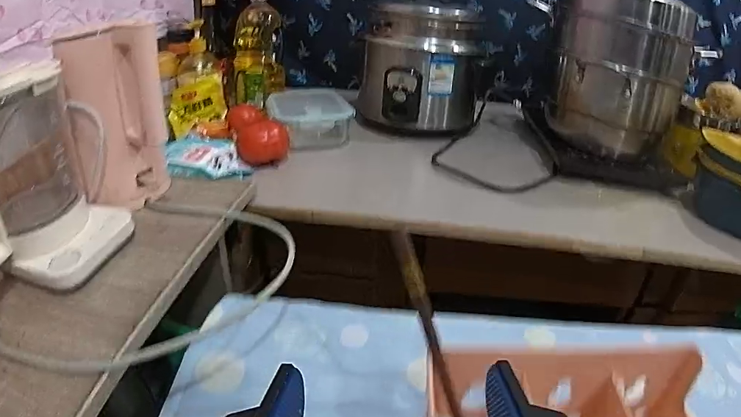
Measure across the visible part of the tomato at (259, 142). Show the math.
True size: about 8.6 cm
Edges: (236, 147), (288, 137)
Size in pixels = sqrt((288 - 236)^2 + (147 - 137)^2) = 53 px
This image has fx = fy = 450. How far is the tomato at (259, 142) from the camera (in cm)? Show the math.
Depth = focal length * true size / size in pixels = 450 * 8.6 / 53 = 73.0 cm
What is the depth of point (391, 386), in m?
0.406
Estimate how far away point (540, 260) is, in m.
0.720
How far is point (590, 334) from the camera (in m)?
0.472
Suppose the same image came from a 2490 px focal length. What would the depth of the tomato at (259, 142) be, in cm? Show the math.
Depth = focal length * true size / size in pixels = 2490 * 8.6 / 53 = 404.0 cm
